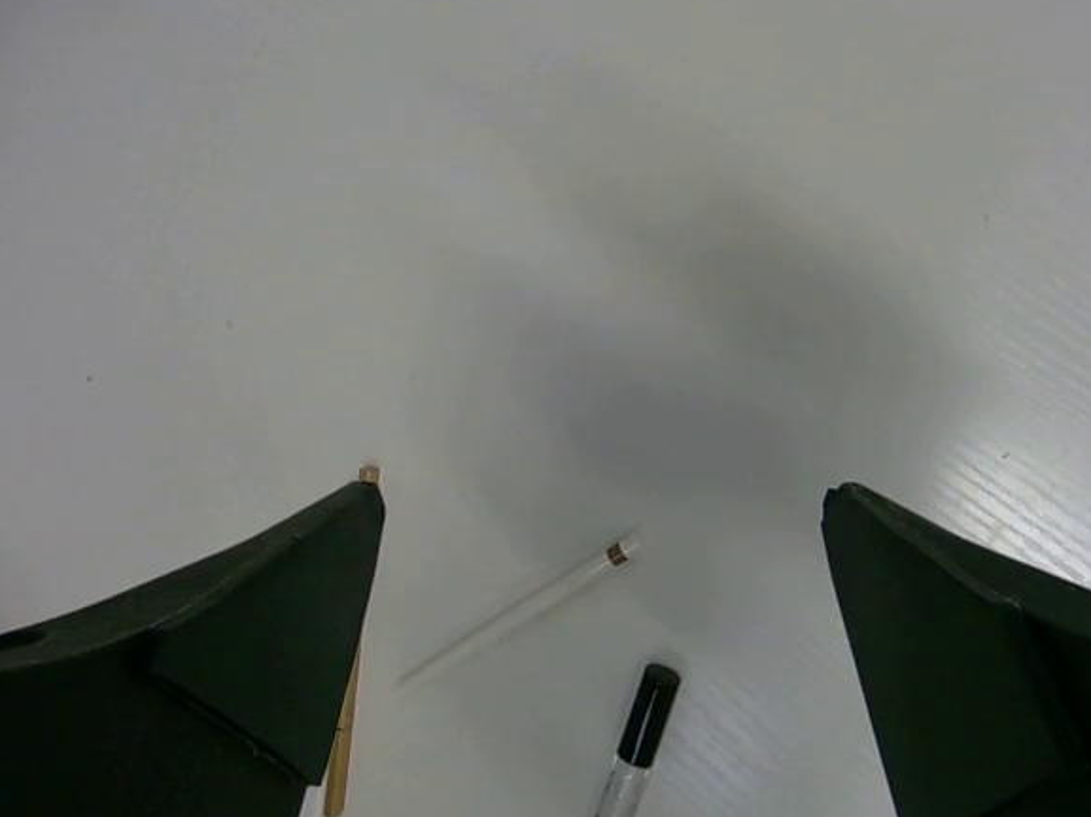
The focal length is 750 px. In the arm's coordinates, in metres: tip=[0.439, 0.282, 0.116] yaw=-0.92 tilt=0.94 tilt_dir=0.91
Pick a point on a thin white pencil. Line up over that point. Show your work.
Thin white pencil: at (621, 551)
Spot straight below the gripper: (720, 460)
Offset right in the image ≈ -0.037 m
Offset up in the image ≈ -0.034 m
Image right, in the arm's axes = (cos(yaw), sin(yaw)) = (cos(-0.92), sin(-0.92)) = (0.606, -0.796)
Image up, in the arm's axes = (-sin(yaw), cos(yaw)) = (0.796, 0.606)
Move = offset right * image right + offset up * image up = -0.037 * (0.606, -0.796) + (-0.034) * (0.796, 0.606) = (-0.049, 0.009) m
New position = tip + move = (0.439, 0.282) + (-0.049, 0.009) = (0.390, 0.291) m
Length of the move = sqrt((-0.049)^2 + 0.009^2) = 0.050 m
Lined up before the move (within 0.02 m)? 0.050 >= 0.02, so no
